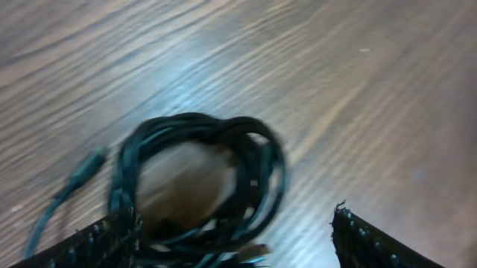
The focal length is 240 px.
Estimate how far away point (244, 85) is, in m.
0.19
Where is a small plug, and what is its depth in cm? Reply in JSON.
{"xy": [92, 159], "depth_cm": 16.7}
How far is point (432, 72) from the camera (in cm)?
22.2
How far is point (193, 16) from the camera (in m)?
0.18
